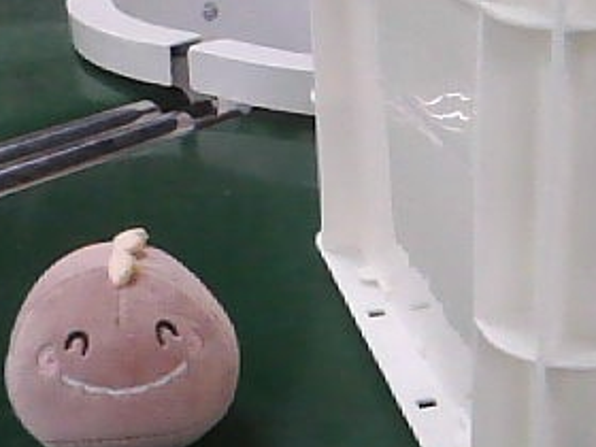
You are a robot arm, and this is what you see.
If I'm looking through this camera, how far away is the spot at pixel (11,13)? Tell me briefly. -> 112.4 centimeters from the camera.
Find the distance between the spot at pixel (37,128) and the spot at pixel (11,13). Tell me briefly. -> ~39.5 centimeters
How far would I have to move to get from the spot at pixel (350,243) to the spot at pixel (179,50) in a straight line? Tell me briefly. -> roughly 34.0 centimeters
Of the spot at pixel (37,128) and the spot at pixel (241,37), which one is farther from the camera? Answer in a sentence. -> The spot at pixel (241,37) is more distant.
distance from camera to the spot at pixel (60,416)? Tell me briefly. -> Somewhere near 35.9 centimeters.
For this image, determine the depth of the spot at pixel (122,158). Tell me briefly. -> Somewhere near 71.0 centimeters.
